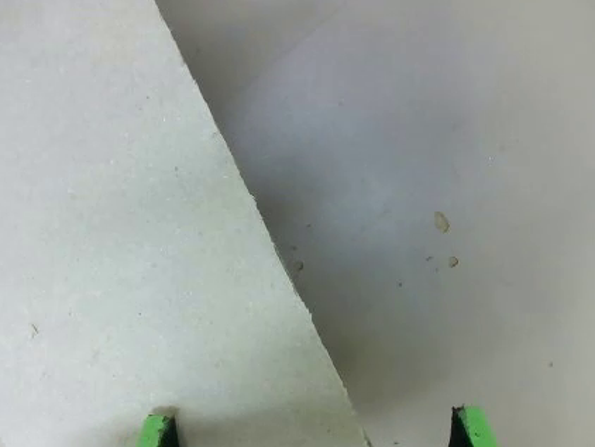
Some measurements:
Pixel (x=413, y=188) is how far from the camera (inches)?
Approximately 10.1 inches

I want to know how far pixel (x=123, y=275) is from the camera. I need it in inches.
Approximately 5.6 inches

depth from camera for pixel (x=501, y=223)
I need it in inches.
Approximately 10.2 inches

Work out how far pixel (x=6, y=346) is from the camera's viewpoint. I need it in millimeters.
Approximately 144 millimeters

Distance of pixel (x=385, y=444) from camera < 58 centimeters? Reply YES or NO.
YES

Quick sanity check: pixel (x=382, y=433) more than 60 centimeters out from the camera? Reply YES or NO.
NO

